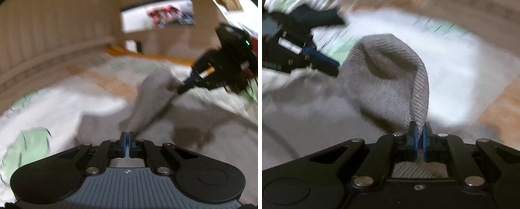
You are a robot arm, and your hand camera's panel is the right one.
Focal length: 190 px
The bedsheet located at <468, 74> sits 469 millimetres from the camera.
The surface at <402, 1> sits 1096 millimetres from the camera.
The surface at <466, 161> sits 69 millimetres from the camera.
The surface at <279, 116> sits 281 millimetres from the camera.
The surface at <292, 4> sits 760 millimetres from the camera.
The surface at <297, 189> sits 54 millimetres from the camera.
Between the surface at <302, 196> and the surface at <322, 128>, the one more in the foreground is the surface at <302, 196>.
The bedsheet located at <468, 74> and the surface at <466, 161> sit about 448 millimetres from each other.
